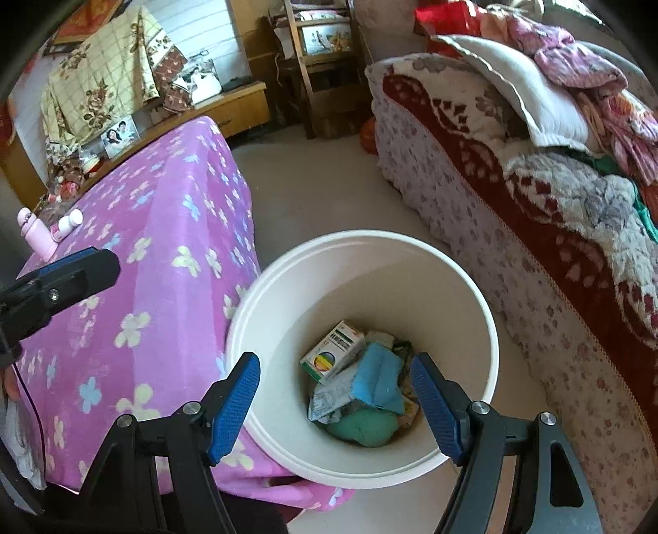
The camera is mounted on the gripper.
| pixel x=369, y=101 distance from lens | 108.8 cm |
| nearest pick (pixel x=188, y=232, pixel x=315, y=90) | Pixel x=188, y=232 |
| pixel x=345, y=138 depth value | 120.4 cm |
| pixel x=208, y=208 camera depth | 32.7 cm |
| range to pixel x=362, y=198 | 89.1 cm |
| sensor-to-pixel x=245, y=165 distance | 120.9 cm |
